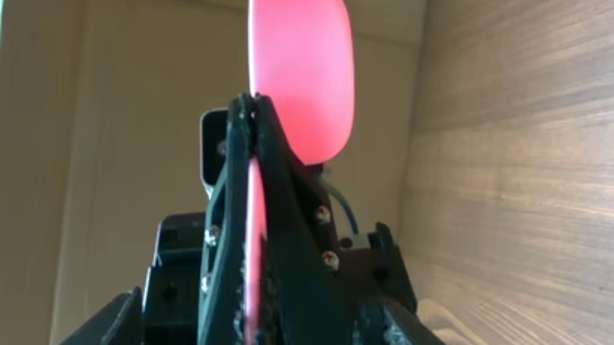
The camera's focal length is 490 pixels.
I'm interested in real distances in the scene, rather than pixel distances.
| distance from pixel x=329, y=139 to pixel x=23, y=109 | 78.6 centimeters |
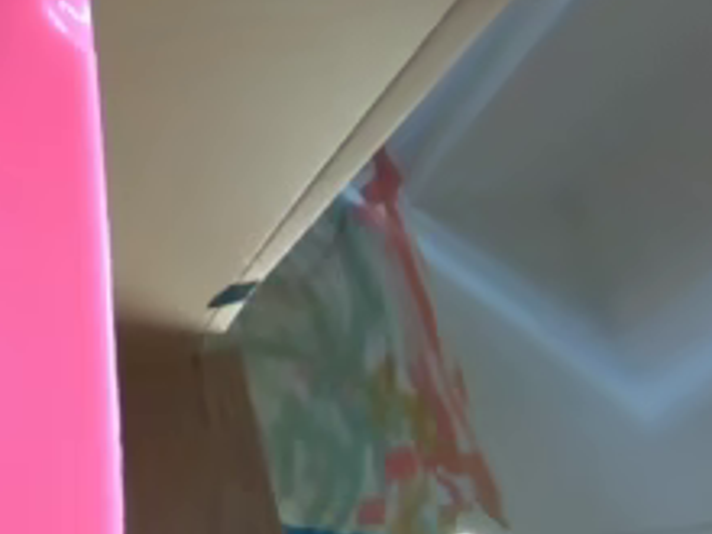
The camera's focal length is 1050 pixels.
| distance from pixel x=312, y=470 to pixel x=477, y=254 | 95.7 centimeters |
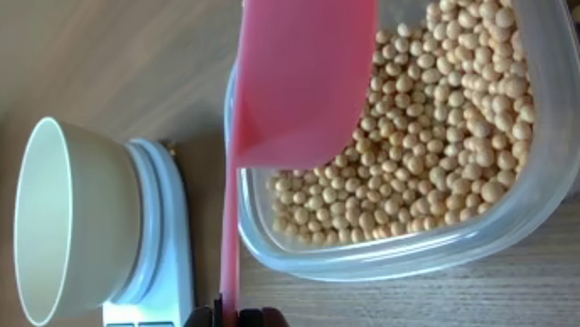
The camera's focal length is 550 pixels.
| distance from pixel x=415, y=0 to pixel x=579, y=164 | 10.3 centimeters |
